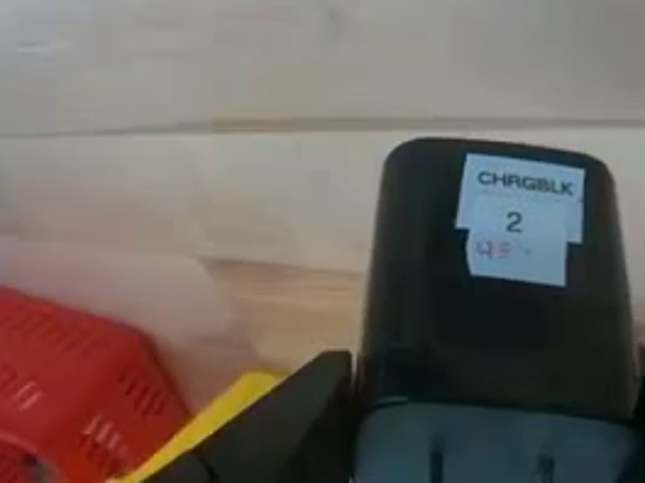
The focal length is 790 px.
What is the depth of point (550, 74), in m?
0.136
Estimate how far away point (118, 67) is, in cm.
18.6
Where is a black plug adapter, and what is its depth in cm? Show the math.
Position in the image: (497, 350)
Endpoints: (361, 369), (636, 392)
Apparent span = √((636 - 361)² + (392 - 369)²) = 276 px
Physical span ≈ 3.0 cm
Depth = focal length × physical span / apparent span = 790 × 3.0 / 276 = 8.6 cm
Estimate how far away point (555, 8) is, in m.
0.127
